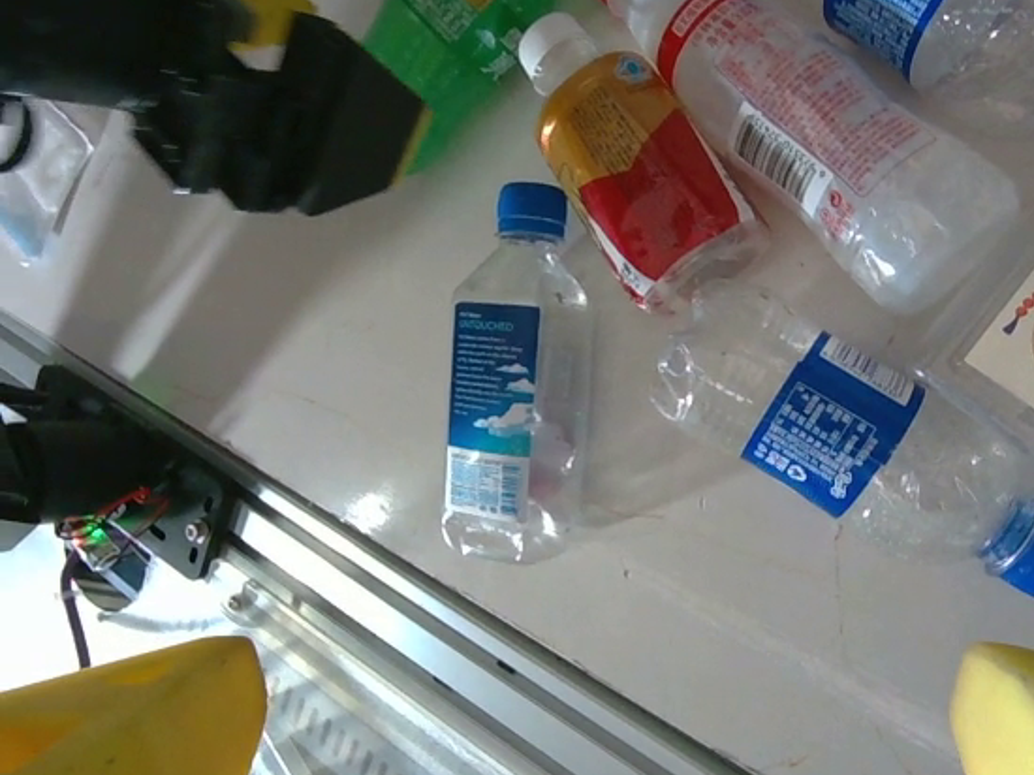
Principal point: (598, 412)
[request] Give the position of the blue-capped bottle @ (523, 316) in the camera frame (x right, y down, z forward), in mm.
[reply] -30, -39, 301
